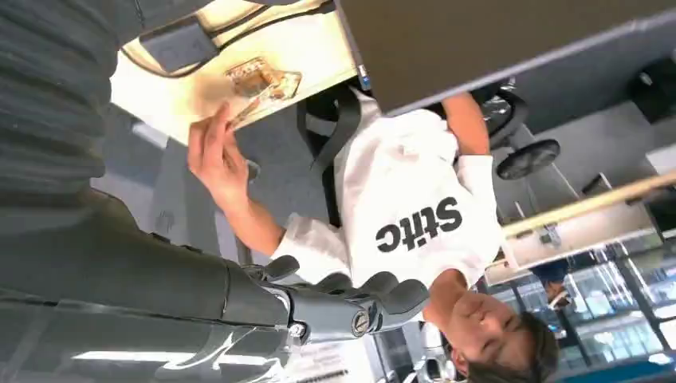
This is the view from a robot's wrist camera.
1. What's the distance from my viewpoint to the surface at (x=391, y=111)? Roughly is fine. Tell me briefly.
In this image, the depth of the surface at (x=391, y=111) is roughly 7 inches.
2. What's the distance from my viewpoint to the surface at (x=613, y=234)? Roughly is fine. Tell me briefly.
In this image, the depth of the surface at (x=613, y=234) is roughly 82 inches.
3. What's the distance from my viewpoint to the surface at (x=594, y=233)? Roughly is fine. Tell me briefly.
In this image, the depth of the surface at (x=594, y=233) is roughly 84 inches.
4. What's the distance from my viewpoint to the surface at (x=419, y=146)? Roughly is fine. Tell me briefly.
In this image, the depth of the surface at (x=419, y=146) is roughly 29 inches.
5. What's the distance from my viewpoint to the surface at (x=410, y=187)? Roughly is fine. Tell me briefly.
In this image, the depth of the surface at (x=410, y=187) is roughly 29 inches.
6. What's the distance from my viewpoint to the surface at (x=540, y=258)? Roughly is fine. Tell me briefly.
In this image, the depth of the surface at (x=540, y=258) is roughly 87 inches.
